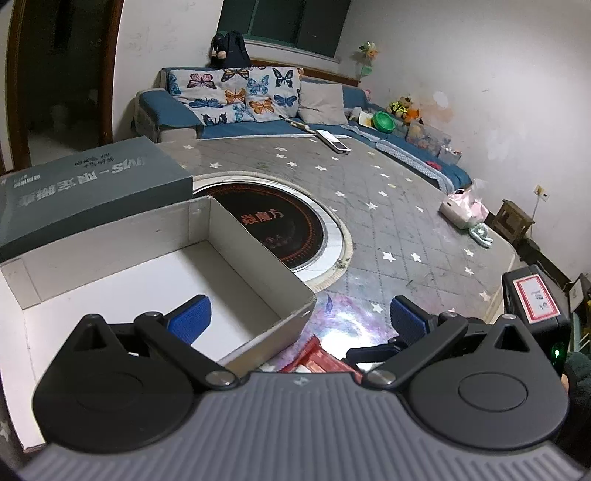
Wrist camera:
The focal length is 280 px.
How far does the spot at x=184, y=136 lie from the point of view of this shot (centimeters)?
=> 120.4 cm
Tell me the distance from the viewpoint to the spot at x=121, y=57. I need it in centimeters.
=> 130.4 cm
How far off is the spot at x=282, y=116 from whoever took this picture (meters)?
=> 2.142 m
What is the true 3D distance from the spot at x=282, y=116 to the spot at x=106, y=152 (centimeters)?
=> 198.4 cm
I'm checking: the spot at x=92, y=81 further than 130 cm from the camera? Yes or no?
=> yes
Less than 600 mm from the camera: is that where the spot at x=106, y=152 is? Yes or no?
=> yes
